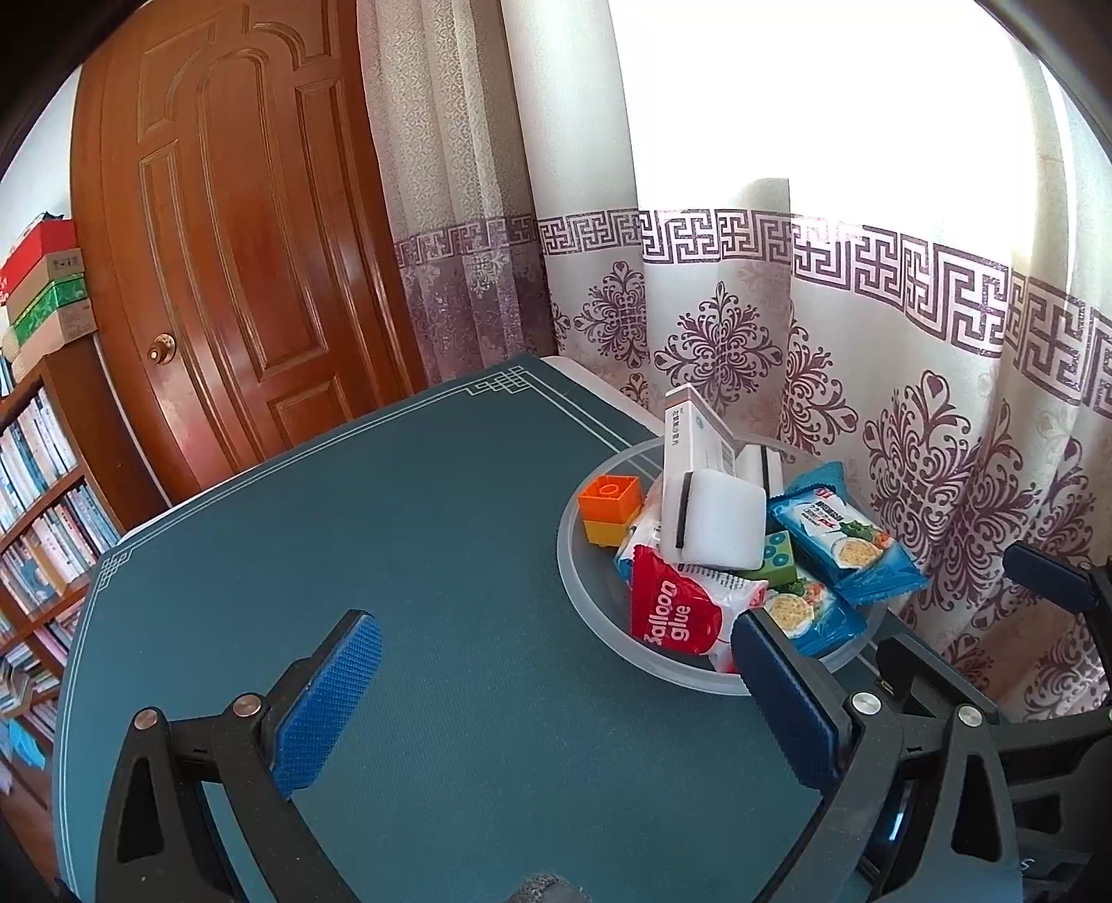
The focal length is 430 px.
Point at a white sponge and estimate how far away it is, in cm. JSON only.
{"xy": [716, 522], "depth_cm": 19.1}
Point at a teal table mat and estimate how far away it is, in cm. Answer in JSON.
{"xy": [347, 542], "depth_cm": 34.3}
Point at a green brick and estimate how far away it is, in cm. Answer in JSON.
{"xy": [778, 559], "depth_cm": 21.2}
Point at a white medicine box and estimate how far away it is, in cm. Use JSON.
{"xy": [695, 431], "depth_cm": 25.3}
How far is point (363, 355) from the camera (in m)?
0.92
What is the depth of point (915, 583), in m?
0.16
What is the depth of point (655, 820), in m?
0.16
